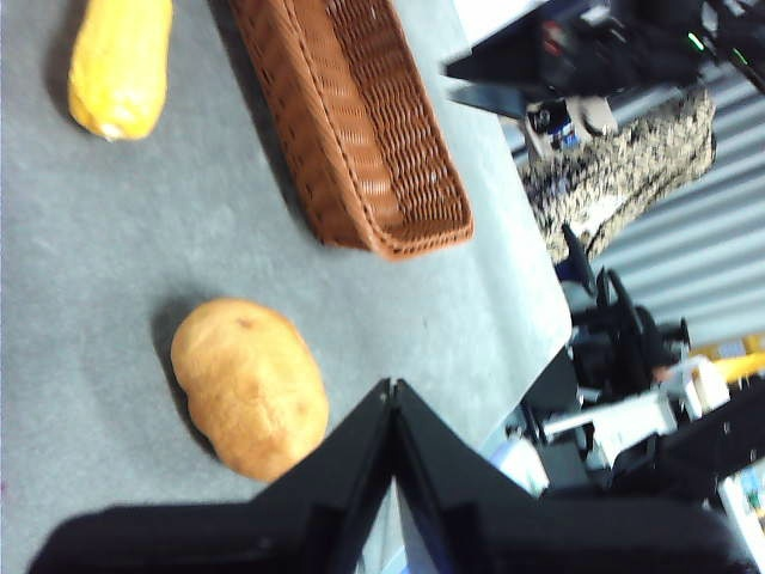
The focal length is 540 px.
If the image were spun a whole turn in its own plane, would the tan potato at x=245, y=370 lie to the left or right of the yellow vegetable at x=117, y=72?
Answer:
Right.
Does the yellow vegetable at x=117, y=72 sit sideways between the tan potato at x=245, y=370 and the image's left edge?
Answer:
Yes.
